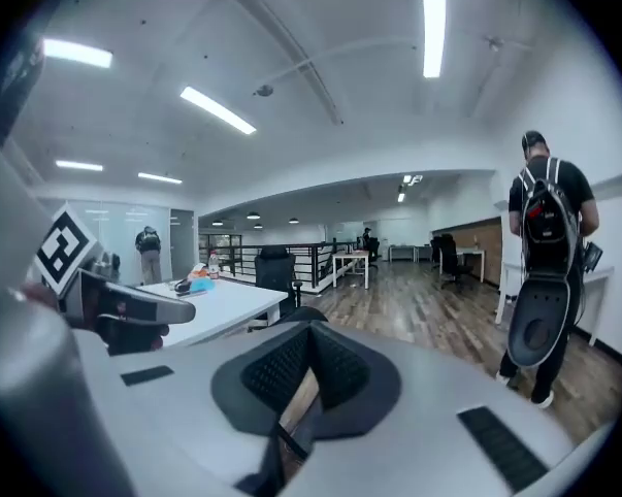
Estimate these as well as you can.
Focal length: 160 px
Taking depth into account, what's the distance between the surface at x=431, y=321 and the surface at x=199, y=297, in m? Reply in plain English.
2.44 m
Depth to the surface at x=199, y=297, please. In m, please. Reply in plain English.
The camera is 0.74 m from the surface at x=199, y=297.
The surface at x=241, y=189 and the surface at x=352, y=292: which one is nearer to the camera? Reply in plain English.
Looks like the surface at x=352, y=292.
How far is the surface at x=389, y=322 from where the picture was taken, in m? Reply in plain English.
Estimated at 1.78 m.
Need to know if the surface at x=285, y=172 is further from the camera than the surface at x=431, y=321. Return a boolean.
True
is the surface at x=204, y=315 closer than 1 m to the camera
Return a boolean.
True
